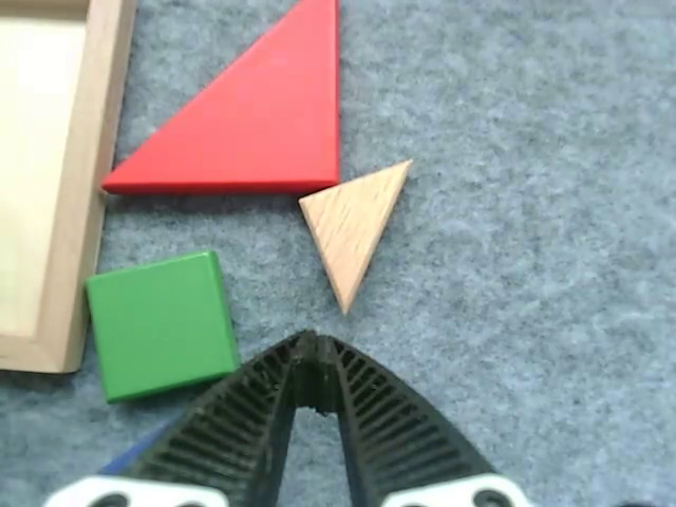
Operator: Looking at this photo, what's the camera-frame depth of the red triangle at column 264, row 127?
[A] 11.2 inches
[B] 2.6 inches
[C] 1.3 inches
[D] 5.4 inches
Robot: D
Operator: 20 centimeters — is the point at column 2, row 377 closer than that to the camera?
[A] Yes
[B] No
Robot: A
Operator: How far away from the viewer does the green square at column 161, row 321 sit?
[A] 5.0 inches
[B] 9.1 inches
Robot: A
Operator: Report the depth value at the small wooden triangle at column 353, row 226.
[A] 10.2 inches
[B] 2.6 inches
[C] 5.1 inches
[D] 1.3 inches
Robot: C
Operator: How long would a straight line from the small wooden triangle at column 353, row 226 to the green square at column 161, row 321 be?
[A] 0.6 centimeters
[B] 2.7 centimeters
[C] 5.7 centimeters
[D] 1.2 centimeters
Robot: C
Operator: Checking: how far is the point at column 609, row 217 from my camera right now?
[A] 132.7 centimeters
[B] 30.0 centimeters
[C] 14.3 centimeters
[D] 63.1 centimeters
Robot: C
